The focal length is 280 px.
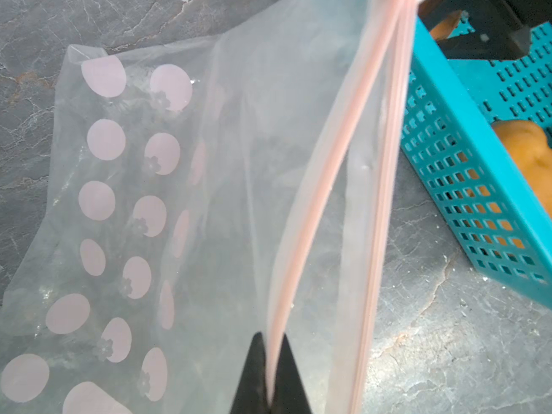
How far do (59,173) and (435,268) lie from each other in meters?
0.31

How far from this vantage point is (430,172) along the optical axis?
211 mm

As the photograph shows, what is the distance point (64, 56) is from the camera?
9.06 inches

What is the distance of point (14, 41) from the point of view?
0.751 feet

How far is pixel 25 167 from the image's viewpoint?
0.711 feet

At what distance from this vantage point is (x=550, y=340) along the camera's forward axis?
0.23 meters

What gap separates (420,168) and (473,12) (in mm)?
97

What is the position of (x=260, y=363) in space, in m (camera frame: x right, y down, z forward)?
(-0.004, 0.040, 0.079)

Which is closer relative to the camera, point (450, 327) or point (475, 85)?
point (450, 327)

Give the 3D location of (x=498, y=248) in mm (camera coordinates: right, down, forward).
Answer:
(139, 24, 183)

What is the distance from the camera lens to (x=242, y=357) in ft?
0.66

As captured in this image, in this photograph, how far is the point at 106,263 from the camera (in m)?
0.21

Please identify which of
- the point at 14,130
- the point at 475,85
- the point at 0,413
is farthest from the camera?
the point at 475,85

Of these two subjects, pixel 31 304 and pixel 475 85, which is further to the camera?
pixel 475 85

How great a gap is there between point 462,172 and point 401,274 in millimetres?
89

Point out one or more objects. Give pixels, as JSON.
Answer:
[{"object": "clear zipper bag", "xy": [171, 204]}]

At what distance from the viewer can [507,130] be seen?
0.20 meters

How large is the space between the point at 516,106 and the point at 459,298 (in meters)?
0.16
